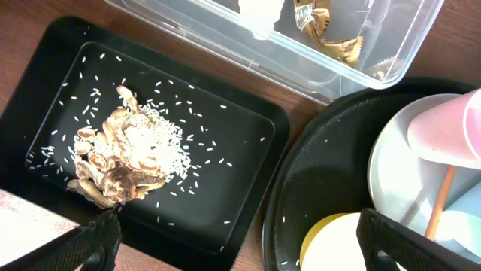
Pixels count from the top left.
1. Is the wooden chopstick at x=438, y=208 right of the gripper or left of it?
Right!
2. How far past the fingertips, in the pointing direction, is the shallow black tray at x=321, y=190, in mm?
It's 157 millimetres.
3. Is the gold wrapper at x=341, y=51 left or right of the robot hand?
For the gold wrapper at x=341, y=51, it's right.
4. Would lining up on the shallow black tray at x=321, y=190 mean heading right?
Yes
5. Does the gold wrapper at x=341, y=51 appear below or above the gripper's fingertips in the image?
In the image, the gold wrapper at x=341, y=51 is above the gripper's fingertips.
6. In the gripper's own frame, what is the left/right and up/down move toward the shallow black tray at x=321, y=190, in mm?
It's 94 millimetres to the right and 110 millimetres down.
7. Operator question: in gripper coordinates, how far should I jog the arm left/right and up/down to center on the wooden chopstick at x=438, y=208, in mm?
To line the gripper up with the wooden chopstick at x=438, y=208 in its own frame, it should move 232 millimetres to the right and 128 millimetres down.
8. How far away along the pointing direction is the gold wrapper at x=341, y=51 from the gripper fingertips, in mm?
199 millimetres more.
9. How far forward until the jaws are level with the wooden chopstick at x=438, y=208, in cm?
Still 14.7 centimetres.
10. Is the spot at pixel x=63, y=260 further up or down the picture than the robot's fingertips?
The spot at pixel x=63, y=260 is further down in the picture.
